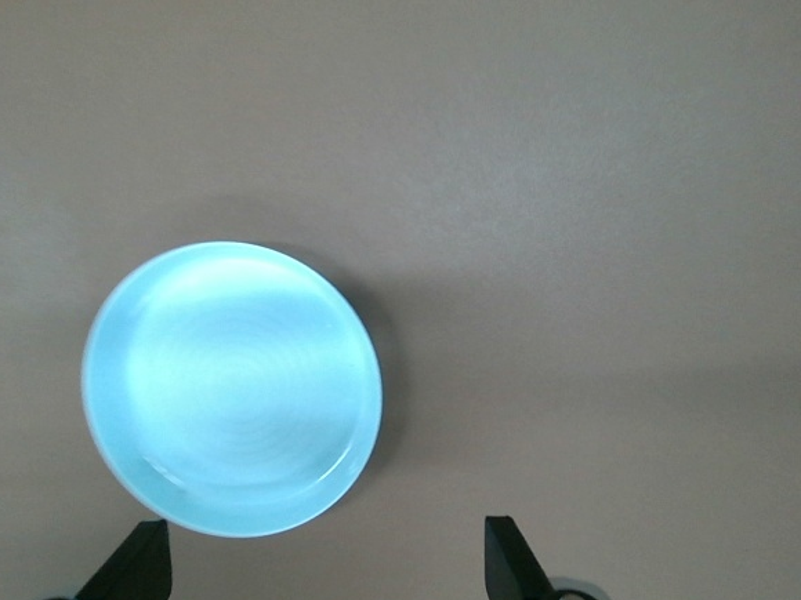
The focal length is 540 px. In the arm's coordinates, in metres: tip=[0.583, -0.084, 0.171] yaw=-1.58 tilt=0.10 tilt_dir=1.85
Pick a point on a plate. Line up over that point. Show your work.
Plate: at (235, 396)
Spot straight below the gripper: (368, 388)
Error right in the image ≈ -0.088 m
Error up in the image ≈ -0.009 m
Image right, in the arm's axes = (cos(yaw), sin(yaw)) = (cos(-1.58), sin(-1.58)) = (-0.009, -1.000)
Image up, in the arm's axes = (-sin(yaw), cos(yaw)) = (1.000, -0.009)
Move = error right · image right + error up · image up = -0.088 · (-0.009, -1.000) + (-0.009) · (1.000, -0.009) = (-0.008, 0.088) m
New position = tip + move = (0.583, -0.084) + (-0.008, 0.088) = (0.575, 0.004) m
Distance to move = √((-0.008)² + 0.088²) = 0.088 m
Lined up before moving (within 0.02 m)? 0.088 ≥ 0.02, so no
